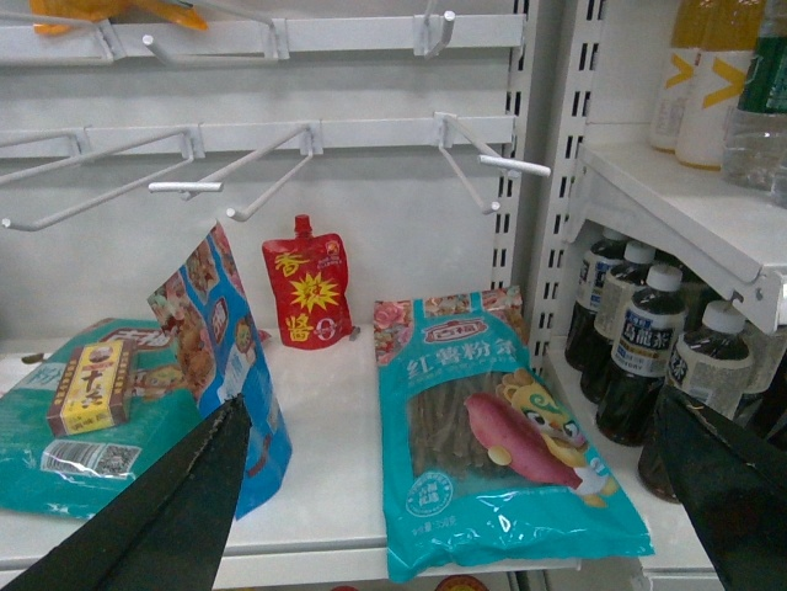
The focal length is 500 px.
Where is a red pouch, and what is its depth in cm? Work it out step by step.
Pixel: (308, 265)
Edges: (273, 289), (347, 273)
Apparent size = sqrt((347 - 273)^2 + (289 - 273)^2) = 76 px
True size ≈ 9.4 cm
Depth = focal length * true size / apparent size = 500 * 9.4 / 76 = 61.8 cm
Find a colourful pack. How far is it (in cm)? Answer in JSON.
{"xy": [201, 307], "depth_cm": 36.0}
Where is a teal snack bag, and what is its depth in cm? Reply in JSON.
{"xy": [67, 477], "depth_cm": 40.5}
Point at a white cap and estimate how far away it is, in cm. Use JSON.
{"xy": [722, 319], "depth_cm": 41.7}
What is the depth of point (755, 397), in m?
0.494
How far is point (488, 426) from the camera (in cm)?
45.1
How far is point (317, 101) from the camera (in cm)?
55.0
